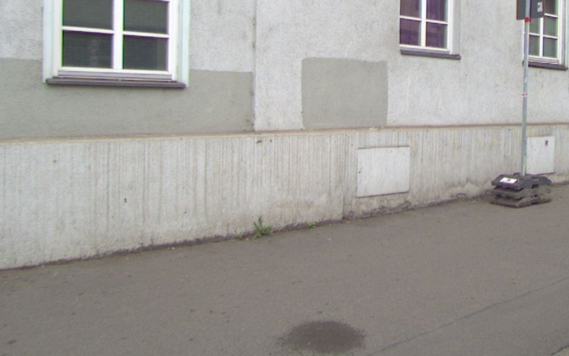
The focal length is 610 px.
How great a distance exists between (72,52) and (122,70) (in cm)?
44

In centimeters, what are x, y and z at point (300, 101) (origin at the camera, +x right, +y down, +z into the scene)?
(17, -76, 635)

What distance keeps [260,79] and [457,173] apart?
308cm

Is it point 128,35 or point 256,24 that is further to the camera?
point 256,24

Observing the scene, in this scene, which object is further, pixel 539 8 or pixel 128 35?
pixel 539 8

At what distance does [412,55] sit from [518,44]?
2.20 metres

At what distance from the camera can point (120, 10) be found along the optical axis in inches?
212

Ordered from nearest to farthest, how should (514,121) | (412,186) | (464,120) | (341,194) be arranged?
(341,194)
(412,186)
(464,120)
(514,121)

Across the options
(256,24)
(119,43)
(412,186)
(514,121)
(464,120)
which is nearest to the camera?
(119,43)

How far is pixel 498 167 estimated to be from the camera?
8137mm

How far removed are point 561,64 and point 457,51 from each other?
2.38m

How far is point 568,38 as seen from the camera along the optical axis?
9.11 m

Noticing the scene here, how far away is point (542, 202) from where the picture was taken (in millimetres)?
7472

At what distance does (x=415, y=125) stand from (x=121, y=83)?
11.3 feet

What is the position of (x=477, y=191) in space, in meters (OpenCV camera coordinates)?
(2.54, 0.18, 7.92)

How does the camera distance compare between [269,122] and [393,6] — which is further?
[393,6]

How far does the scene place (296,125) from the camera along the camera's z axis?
6361 mm

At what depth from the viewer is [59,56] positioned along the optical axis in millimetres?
5144

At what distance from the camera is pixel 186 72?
5694 mm

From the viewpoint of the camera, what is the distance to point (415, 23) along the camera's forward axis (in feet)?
25.2

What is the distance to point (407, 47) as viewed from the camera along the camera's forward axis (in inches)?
287

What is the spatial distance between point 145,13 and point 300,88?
1722 millimetres

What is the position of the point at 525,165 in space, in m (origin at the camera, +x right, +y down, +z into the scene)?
(3.43, -0.15, 8.48)
